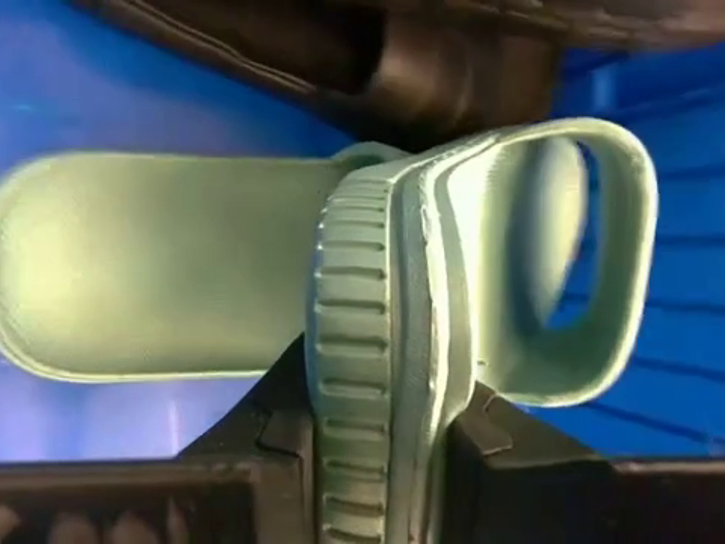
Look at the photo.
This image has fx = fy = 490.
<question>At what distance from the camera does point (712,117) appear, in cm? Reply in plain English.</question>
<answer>The z-distance from the camera to point (712,117) is 23.0 centimeters.</answer>
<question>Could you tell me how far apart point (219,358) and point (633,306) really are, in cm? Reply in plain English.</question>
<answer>Point (219,358) and point (633,306) sit about 14.2 centimeters from each other.</answer>
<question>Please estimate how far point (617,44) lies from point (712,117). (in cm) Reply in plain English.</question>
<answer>The actual distance between point (617,44) and point (712,117) is close to 8.1 centimeters.</answer>
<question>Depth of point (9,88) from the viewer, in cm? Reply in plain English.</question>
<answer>From the viewpoint of this photo, point (9,88) is 17.1 centimeters away.</answer>
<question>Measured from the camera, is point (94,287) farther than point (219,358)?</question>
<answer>No.</answer>
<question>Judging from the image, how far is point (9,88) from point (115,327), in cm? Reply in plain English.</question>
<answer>In the real scene, point (9,88) and point (115,327) are separated by 9.9 centimeters, point to point.</answer>
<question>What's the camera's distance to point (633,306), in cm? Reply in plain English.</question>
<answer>The image puts point (633,306) at a depth of 15.8 centimeters.</answer>
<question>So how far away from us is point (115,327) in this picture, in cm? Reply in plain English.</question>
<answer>Along the camera's viewing axis, point (115,327) is 16.3 centimeters out.</answer>
